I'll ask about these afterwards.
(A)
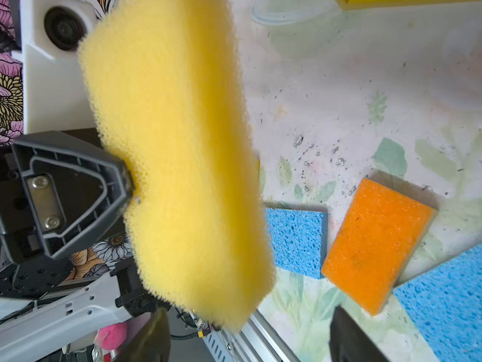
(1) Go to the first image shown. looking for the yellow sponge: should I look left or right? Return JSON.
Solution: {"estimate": "left"}
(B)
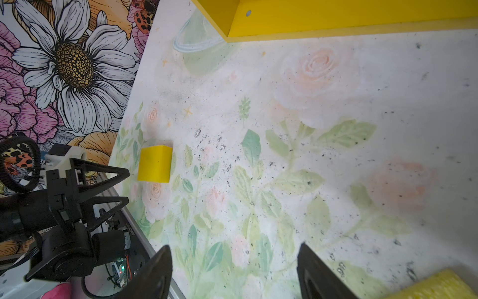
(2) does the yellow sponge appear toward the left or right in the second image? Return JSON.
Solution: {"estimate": "left"}
